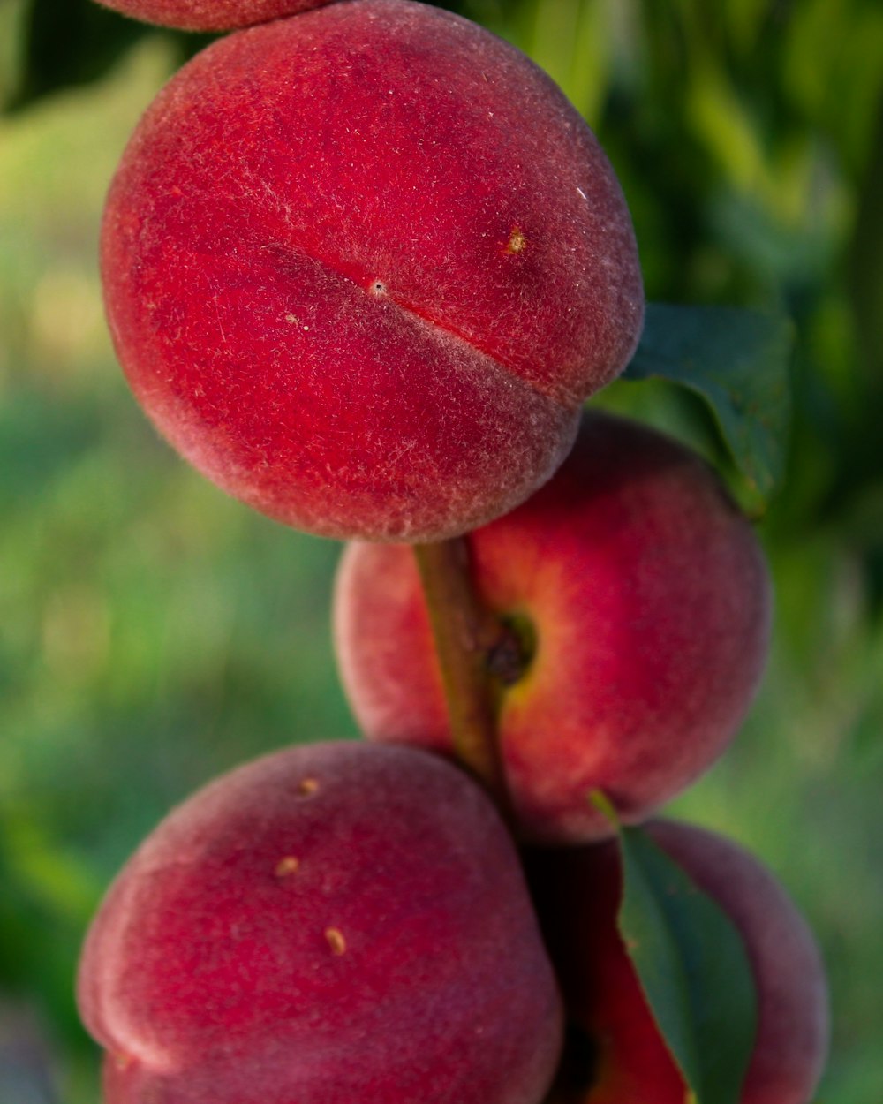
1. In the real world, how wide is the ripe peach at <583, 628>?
7.1 cm.
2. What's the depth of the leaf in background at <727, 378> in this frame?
32.9 cm.
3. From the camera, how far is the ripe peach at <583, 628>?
32.7 cm.
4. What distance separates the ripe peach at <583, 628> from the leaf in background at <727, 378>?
4.7 cm.
